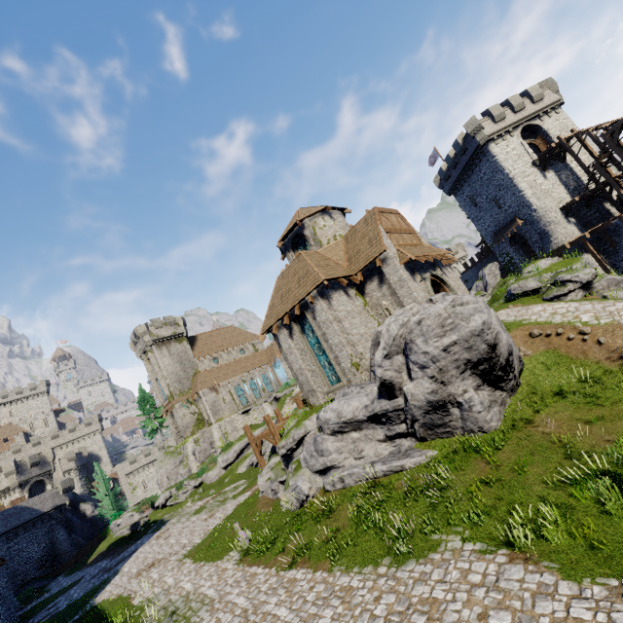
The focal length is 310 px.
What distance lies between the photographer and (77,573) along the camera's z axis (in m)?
34.1

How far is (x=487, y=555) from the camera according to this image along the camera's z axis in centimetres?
739

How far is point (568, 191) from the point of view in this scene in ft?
108

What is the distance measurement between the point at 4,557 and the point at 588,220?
254ft

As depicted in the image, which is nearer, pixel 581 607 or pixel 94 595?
pixel 581 607

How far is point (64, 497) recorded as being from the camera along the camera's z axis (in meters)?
46.7

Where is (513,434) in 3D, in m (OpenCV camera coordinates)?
(7.21, 4.39, 11.12)

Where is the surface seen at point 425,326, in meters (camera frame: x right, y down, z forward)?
(4.21, 0.56, 11.47)

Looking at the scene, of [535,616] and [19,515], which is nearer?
[535,616]

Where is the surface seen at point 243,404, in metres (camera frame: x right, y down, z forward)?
(-11.65, 16.00, 53.62)

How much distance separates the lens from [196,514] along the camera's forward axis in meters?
29.0

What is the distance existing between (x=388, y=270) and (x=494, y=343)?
7585 mm

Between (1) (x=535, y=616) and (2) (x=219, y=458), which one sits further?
(2) (x=219, y=458)

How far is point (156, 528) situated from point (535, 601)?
38263mm

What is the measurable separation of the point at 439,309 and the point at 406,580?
318 inches

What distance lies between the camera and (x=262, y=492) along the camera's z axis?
2139cm

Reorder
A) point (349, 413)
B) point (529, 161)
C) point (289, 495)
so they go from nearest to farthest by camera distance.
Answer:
point (349, 413) → point (289, 495) → point (529, 161)

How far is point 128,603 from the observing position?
642 inches

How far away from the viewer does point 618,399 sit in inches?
391

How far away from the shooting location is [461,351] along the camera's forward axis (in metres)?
11.4

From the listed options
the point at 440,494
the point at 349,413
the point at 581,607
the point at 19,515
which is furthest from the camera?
the point at 19,515

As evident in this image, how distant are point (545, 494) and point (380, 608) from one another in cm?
514

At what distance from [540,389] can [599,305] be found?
15.9ft
